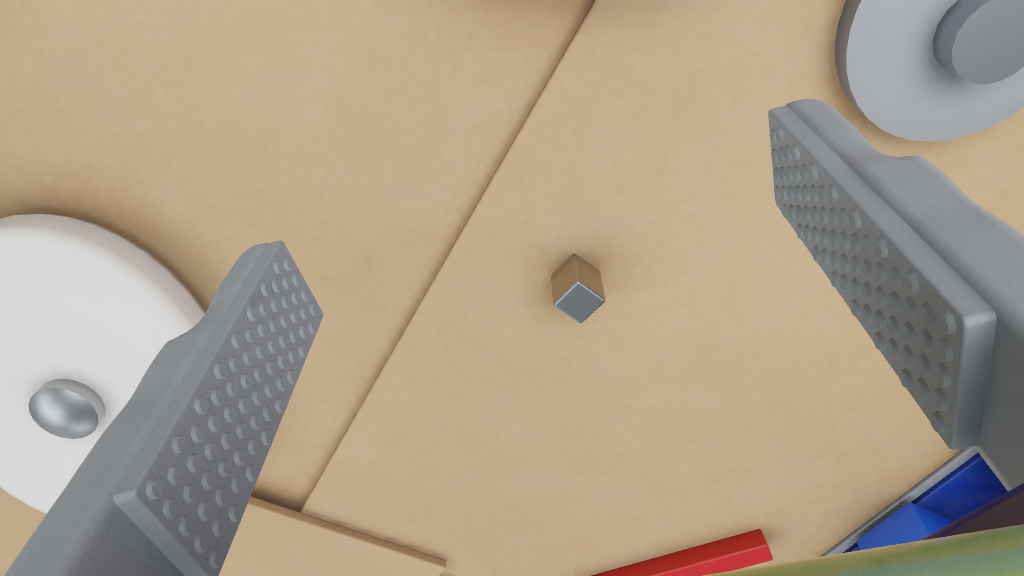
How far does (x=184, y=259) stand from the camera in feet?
1.459

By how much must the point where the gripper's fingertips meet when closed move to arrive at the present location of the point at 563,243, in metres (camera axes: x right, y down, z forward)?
(0.030, -0.014, 0.281)

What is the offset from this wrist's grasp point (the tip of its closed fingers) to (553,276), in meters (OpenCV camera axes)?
(0.024, 0.007, 0.289)

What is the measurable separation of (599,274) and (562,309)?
0.126 feet

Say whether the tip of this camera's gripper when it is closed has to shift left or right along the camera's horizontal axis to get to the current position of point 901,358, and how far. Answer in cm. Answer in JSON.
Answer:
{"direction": "right", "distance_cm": 5.1}

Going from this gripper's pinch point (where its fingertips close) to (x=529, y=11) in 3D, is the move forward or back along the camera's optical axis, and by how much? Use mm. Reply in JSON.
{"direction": "forward", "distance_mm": 211}

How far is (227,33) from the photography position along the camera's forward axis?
1.195 feet

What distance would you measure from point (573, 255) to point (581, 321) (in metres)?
0.043

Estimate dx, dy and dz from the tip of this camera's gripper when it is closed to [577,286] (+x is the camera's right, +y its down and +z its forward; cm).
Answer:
(3.7, 1.3, 25.8)

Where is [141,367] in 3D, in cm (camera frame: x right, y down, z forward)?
(-24.6, 5.3, 44.3)

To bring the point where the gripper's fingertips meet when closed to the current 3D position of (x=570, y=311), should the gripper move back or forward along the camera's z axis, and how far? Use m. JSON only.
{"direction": "forward", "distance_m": 0.268}

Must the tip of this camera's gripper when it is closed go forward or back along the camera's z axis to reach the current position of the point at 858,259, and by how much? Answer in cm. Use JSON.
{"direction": "back", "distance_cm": 4.4}

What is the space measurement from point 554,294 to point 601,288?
0.030 metres

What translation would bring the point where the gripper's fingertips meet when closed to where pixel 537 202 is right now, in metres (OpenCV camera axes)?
(0.013, -0.038, 0.265)

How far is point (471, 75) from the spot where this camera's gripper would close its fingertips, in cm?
25.5

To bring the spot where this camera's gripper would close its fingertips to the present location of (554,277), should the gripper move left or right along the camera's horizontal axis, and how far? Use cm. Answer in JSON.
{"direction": "right", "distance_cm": 2.5}

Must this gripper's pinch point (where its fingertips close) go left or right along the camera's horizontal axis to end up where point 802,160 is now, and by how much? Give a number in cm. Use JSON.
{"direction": "right", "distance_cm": 4.8}

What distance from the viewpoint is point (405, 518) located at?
1.904 feet

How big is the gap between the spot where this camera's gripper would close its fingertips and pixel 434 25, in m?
0.255

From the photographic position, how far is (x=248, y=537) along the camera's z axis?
1.913 ft
